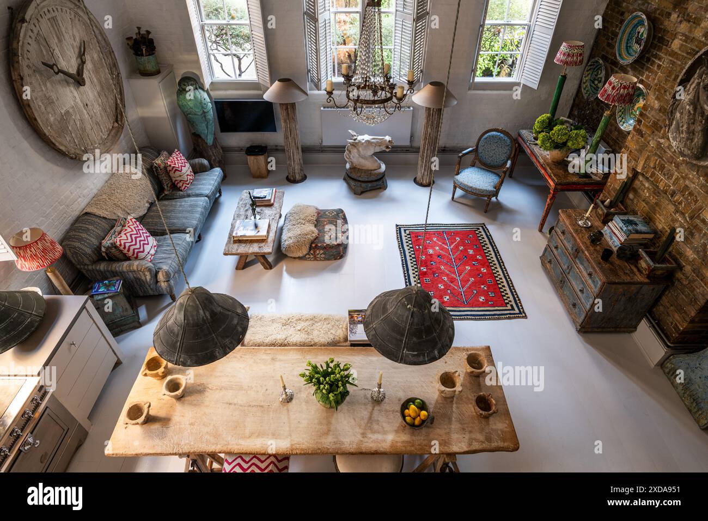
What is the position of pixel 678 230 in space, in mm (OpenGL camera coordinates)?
(3090, 288, -3840)

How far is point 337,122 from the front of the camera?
677 cm

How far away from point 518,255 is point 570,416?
232 centimetres

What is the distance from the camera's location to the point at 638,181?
14.4 feet

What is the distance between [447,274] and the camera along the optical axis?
5.20 metres

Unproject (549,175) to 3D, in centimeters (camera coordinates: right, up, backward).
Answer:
(263, 115, -543)

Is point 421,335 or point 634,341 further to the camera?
point 634,341

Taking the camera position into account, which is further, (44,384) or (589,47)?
(589,47)

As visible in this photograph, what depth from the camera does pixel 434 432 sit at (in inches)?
112

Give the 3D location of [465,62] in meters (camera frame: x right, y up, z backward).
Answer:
(1.73, 3.07, -6.27)

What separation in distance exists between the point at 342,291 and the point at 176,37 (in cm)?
455

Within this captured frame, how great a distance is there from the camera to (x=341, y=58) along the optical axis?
6453mm

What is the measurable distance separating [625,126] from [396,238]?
132 inches

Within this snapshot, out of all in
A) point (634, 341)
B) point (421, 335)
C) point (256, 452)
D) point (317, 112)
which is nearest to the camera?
point (421, 335)

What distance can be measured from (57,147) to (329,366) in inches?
151

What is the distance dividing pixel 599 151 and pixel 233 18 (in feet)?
18.5

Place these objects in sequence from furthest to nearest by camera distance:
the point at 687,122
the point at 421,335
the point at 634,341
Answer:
1. the point at 634,341
2. the point at 687,122
3. the point at 421,335

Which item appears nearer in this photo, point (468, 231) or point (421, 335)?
point (421, 335)

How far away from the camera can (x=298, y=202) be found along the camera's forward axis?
6.37 m

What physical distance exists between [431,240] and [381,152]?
2242 mm

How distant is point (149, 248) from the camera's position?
4.71 meters

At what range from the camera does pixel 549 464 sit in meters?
3.44

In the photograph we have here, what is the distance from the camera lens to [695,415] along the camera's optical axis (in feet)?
12.2
